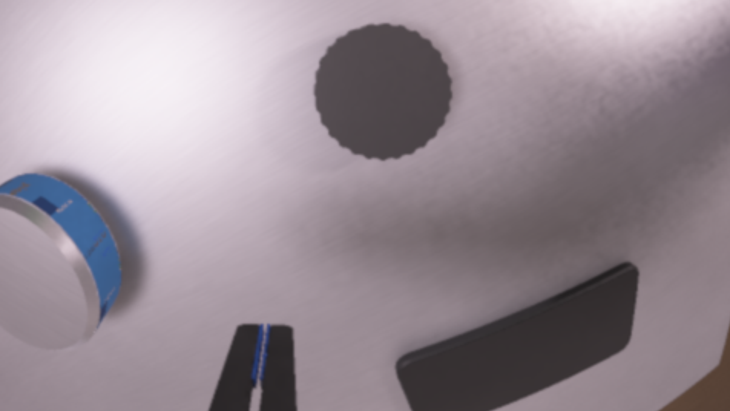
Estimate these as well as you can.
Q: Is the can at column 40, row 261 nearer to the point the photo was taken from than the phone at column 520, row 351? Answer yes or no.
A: yes
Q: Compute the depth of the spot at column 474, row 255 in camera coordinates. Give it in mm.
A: 189
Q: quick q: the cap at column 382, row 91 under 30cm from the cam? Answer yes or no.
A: yes
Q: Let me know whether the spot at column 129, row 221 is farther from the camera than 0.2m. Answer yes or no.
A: no
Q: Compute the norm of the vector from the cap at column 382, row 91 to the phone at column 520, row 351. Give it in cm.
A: 16.5
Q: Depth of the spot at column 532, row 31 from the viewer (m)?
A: 0.150
